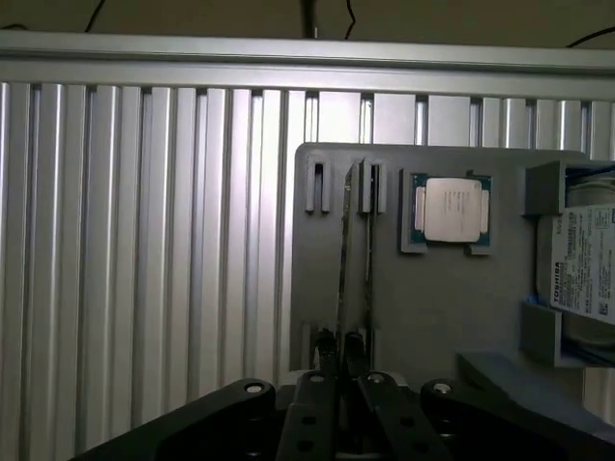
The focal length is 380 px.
How far away does the labelled drive near x=584, y=266 sit from the point where this was shot? ~0.209 metres
How far apart, point to point, are the square processor chip near x=453, y=209 and the labelled drive near x=584, y=266? ~0.078 metres
Find the distance between the spot at x=27, y=59 and the camera. ~0.275 metres
The spot at x=161, y=78 — depth? ~0.273 metres
please estimate depth for the spot at x=593, y=196 ~0.204 metres
Tell me how far it is between the spot at x=27, y=59 and the spot at x=593, y=196. ~0.380 metres
